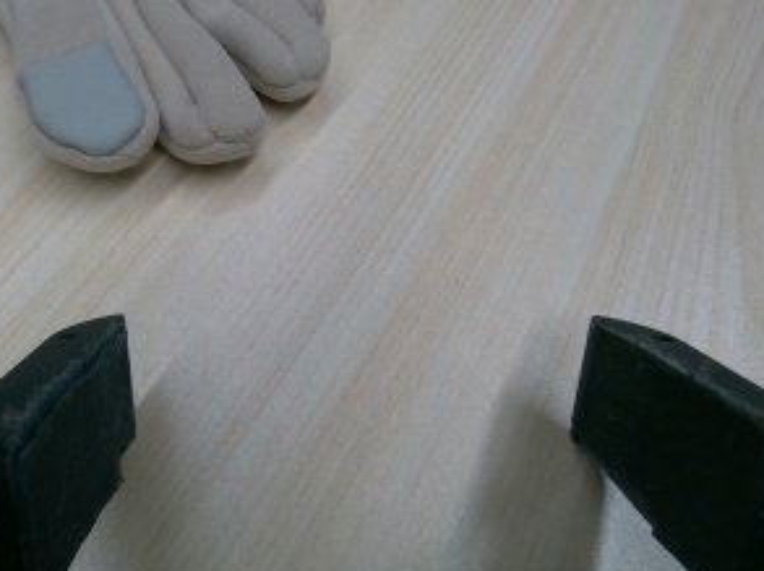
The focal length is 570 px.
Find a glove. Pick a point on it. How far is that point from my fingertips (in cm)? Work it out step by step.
Where the fingertips would meet: at (356, 345), depth: about 11.2 cm
Glove: at (142, 71), depth: about 12.6 cm
Ahead = object depth - fingertip depth = 12.6 - 11.2 = 1.4 cm
Right of the fingertips: about -4.7 cm
Down from the fingertips: about -6.1 cm
Distance = sqrt(ahead^2 + right^2 + down^2) = sqrt(1.4^2 + (-4.7)^2 + (-6.1)^2) = 7.8 cm
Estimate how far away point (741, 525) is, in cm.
6.4
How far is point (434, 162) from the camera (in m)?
0.133
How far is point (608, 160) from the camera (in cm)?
13.4
